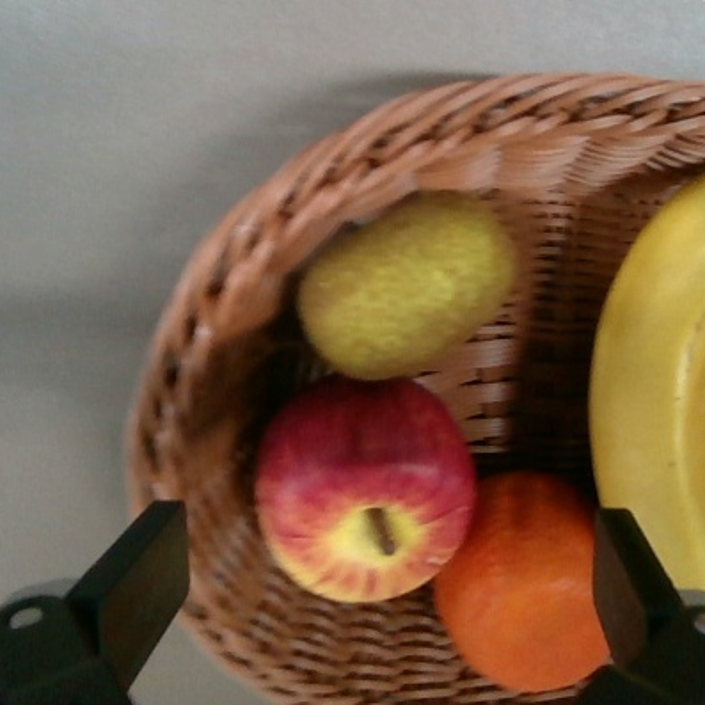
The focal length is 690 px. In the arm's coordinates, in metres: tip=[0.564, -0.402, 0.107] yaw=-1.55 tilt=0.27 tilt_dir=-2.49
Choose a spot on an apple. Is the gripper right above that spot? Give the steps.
Apple: pixel (364, 464)
Spot straight below the gripper: (378, 464)
Error right in the image ~ -0.004 m
Error up in the image ~ 0.000 m
Image right, in the arm's axes = (cos(yaw), sin(yaw)) = (cos(-1.55), sin(-1.55)) = (0.021, -1.000)
Image up, in the arm's axes = (-sin(yaw), cos(yaw)) = (1.000, 0.021)
Move = error right * image right + error up * image up = -0.004 * (0.021, -1.000) + 0.000 * (1.000, 0.021) = (0.000, 0.004) m
Goal = tip + move = (0.564, -0.402) + (0.000, 0.004) = (0.564, -0.398) m
Length of the move = sqrt(0.000**2 + 0.004**2) = 0.004 m
Lined up (within 0.02 m)? 0.004 < 0.02, so yes
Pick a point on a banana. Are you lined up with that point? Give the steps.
Banana: pixel (688, 269)
Spot straight below the gripper: (378, 464)
Error right in the image ~ 0.098 m
Error up in the image ~ 0.049 m
Image right, in the arm's axes = (cos(yaw), sin(yaw)) = (cos(-1.55), sin(-1.55)) = (0.021, -1.000)
Image up, in the arm's axes = (-sin(yaw), cos(yaw)) = (1.000, 0.021)
Move = error right * image right + error up * image up = 0.098 * (0.021, -1.000) + 0.049 * (1.000, 0.021) = (0.051, -0.097) m
Goal = tip + move = (0.564, -0.402) + (0.051, -0.097) = (0.615, -0.499) m
Length of the move = sqrt(0.051**2 + (-0.097)**2) = 0.110 m
Lined up (within 0.02 m)? 0.110 >= 0.02, so no
